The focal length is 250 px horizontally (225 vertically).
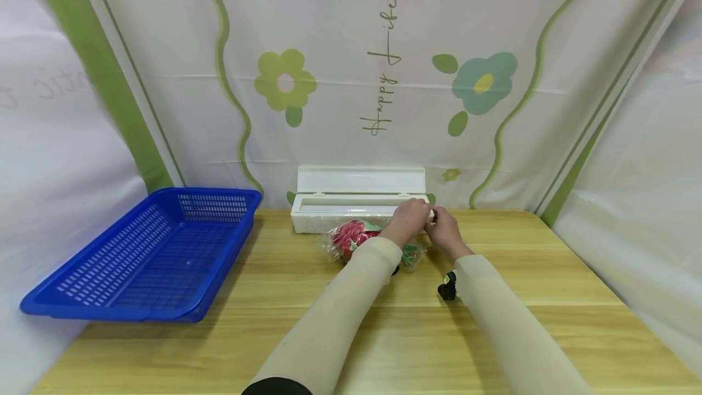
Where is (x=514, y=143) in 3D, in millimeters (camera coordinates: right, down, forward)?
(395, -147, 618)

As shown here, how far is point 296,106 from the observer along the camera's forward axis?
0.568 meters

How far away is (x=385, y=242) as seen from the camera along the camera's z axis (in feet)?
1.409

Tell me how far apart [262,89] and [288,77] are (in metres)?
0.062

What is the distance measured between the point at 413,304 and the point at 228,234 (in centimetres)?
47.3

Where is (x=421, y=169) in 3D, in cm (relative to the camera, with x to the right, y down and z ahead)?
(18.8, -8.4, 67.8)

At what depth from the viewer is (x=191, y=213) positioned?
66.4cm

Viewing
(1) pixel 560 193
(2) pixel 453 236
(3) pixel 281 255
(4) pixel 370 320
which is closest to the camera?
(4) pixel 370 320

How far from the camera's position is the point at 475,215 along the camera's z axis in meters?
0.741

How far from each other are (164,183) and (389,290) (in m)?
0.618

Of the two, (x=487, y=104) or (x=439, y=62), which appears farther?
(x=487, y=104)

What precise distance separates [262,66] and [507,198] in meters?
0.729

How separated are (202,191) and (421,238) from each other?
560 millimetres

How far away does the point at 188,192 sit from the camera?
637mm

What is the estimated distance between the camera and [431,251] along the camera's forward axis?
0.607 meters

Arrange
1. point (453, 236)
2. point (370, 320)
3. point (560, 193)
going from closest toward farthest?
point (370, 320), point (453, 236), point (560, 193)

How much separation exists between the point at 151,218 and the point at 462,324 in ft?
2.322

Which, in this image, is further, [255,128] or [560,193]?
[560,193]

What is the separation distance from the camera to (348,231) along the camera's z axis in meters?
0.517

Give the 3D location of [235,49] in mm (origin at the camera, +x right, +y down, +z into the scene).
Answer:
(-224, -318, 491)

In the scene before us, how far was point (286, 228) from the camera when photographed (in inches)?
26.41

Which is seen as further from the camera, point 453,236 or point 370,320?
point 453,236

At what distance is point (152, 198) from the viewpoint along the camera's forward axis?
595 millimetres
